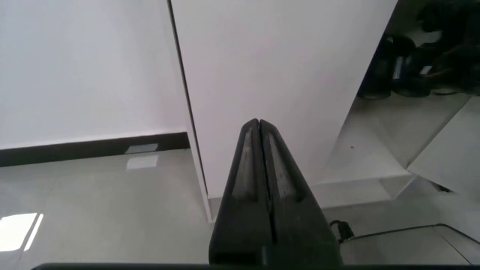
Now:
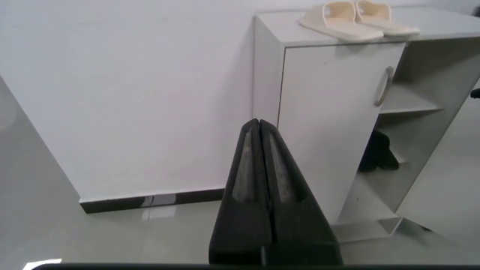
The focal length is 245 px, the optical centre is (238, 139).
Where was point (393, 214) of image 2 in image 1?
[402, 171]
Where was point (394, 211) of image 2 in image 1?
[405, 167]
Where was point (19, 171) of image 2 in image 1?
out of view
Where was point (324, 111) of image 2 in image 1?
out of view
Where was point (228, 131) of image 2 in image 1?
[155, 41]
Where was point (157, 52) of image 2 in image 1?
out of view
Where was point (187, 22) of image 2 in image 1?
out of view
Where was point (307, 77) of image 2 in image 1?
out of view
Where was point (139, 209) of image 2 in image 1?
[59, 162]
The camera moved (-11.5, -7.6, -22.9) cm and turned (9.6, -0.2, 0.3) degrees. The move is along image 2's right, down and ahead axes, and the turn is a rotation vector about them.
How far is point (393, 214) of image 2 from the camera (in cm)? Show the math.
Match in image 1: (402, 171)
Lens distortion: small
Corrected for the turn = (402, 171) rotated by (-9.6, 0.2, -0.3) degrees = (410, 213)
Shift in x = 410 - 393 = 17 px
Pixels from centre = 410 - 238 = 172 px
Depth = (focal length * move right - pixels from centre * move ahead) / shift = (245 * (-11.5) - 172 * (-22.9)) / 17 = (-2817.5 - (-3938.8)) / 17 = 1121.3 / 17 = 66.0 cm
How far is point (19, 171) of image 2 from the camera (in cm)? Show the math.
Match in image 1: out of view, so can't triangulate
Depth by eye ~ 93.0 cm
